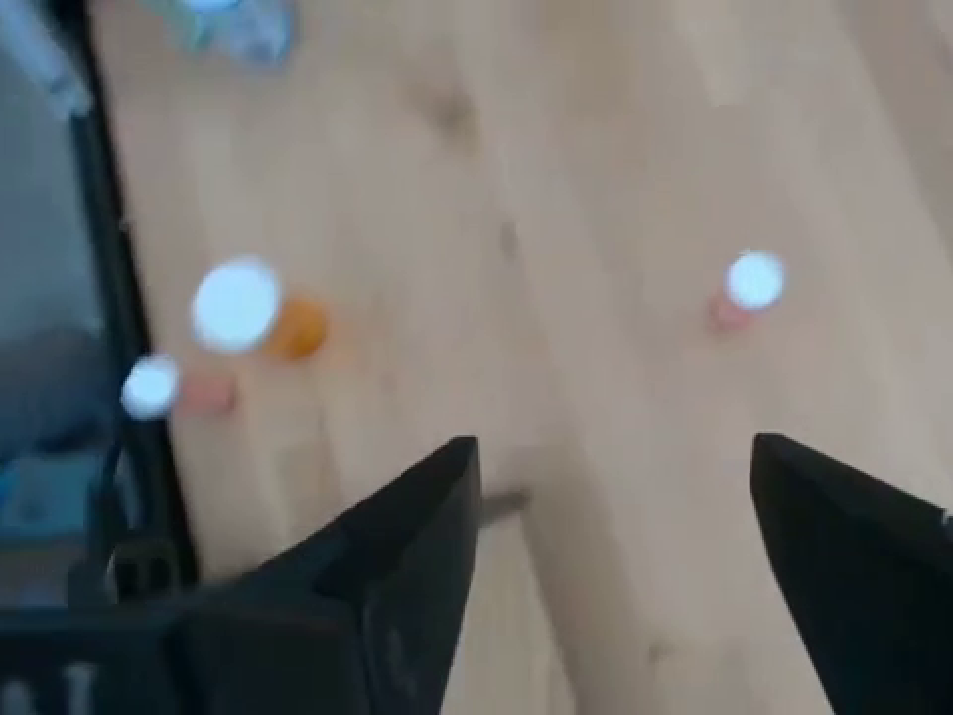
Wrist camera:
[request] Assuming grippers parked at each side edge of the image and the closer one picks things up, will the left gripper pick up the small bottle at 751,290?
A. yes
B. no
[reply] B.
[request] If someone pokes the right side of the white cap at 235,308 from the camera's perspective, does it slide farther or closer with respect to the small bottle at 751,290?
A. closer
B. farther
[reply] B.
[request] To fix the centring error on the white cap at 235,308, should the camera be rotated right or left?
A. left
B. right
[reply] A.
